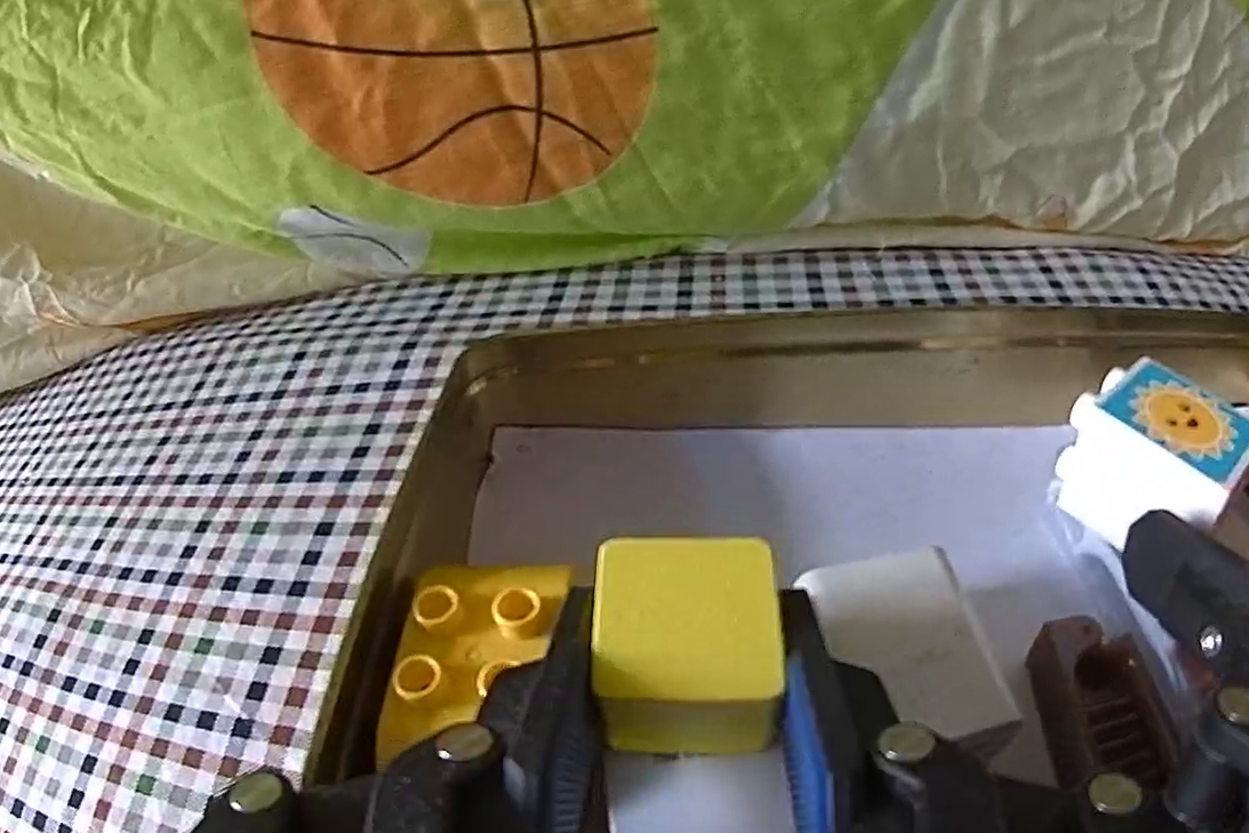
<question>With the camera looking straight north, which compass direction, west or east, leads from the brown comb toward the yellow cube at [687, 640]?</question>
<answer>west</answer>
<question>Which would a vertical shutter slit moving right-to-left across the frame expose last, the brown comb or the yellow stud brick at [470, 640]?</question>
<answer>the yellow stud brick</answer>
